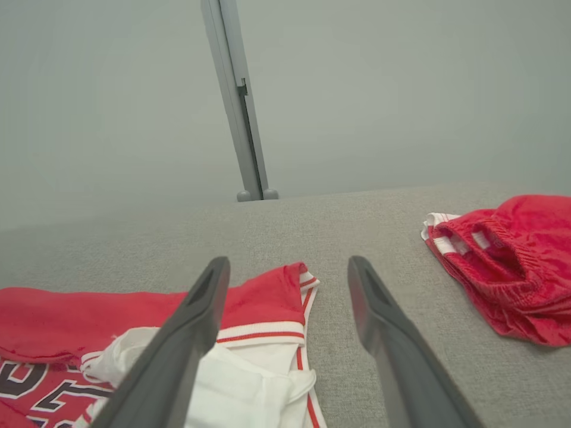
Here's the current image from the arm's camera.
farther from camera (pixel (x=480, y=97) vs pixel (x=154, y=387)):
pixel (x=480, y=97)
camera proximity pixel (x=36, y=264) vs pixel (x=166, y=77):
pixel (x=36, y=264)
pixel (x=460, y=153) depth from viewpoint:
72.2 cm
